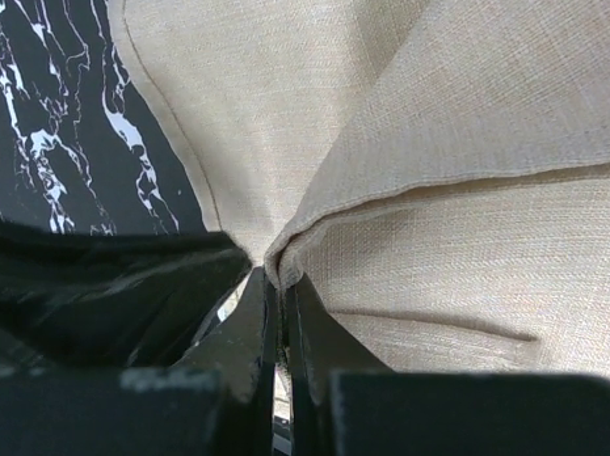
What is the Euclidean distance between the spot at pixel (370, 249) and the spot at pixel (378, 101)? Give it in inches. ~1.7 inches
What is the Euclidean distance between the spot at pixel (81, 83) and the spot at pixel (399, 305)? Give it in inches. ~8.1 inches
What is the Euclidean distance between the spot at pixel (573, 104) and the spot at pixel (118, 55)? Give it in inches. ~7.9 inches
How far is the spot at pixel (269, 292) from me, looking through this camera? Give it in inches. ~4.8 inches
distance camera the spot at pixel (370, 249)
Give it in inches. ~6.2 inches
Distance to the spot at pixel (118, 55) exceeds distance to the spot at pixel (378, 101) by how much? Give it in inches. ~3.8 inches
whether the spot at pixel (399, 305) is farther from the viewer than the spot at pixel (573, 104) Yes
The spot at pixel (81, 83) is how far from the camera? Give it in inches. ~10.5 inches
